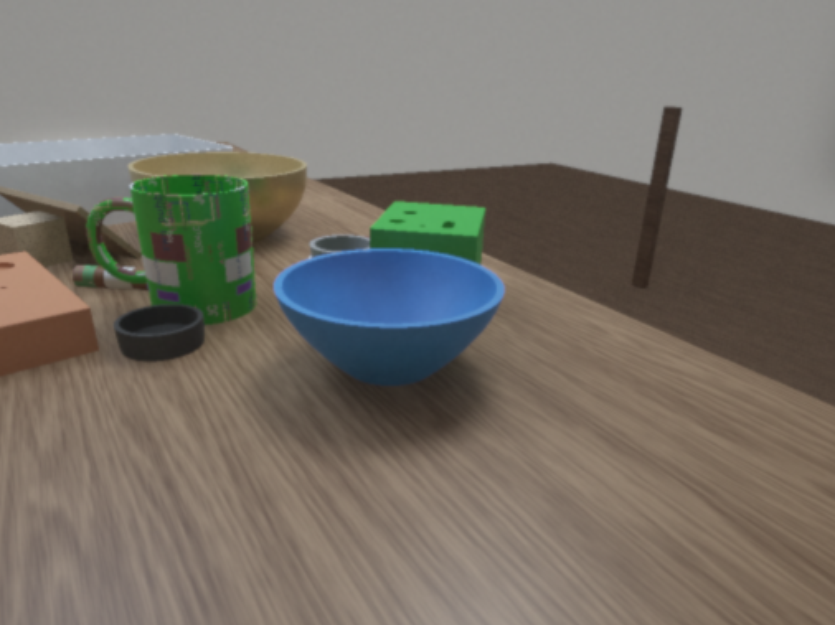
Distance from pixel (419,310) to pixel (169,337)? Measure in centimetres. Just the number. 17.0
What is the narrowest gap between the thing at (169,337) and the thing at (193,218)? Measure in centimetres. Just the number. 0.4
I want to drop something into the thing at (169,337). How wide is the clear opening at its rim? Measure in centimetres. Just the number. 5.0
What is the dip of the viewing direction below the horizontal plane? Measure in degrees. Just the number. 22
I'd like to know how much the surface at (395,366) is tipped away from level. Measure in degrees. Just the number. 51
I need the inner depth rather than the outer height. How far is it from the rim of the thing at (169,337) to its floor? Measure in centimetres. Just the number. 1.4
